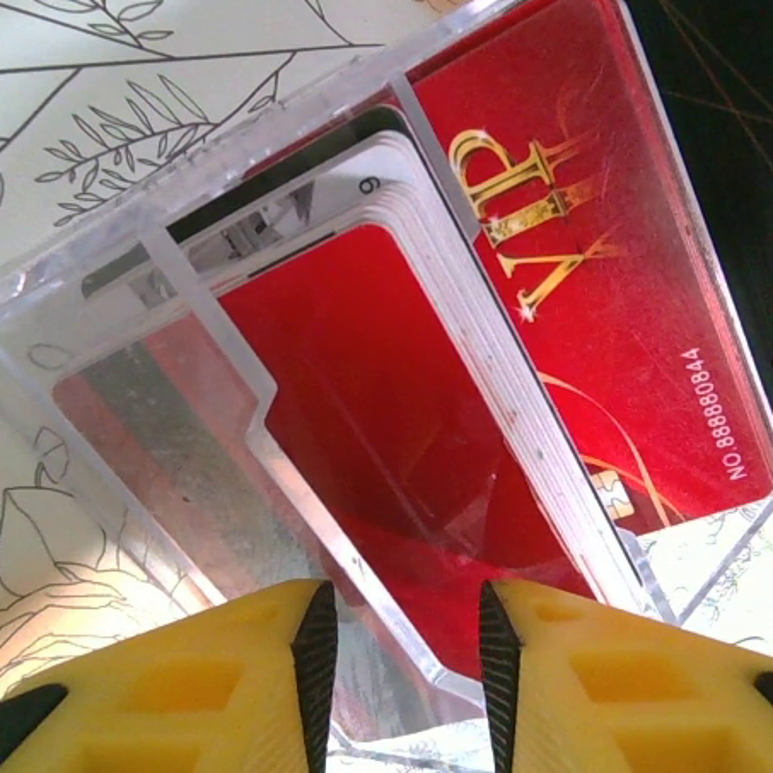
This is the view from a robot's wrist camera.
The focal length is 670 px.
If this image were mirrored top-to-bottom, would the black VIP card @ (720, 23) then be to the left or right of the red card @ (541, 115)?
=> right
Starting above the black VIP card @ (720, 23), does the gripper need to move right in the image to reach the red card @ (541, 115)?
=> no
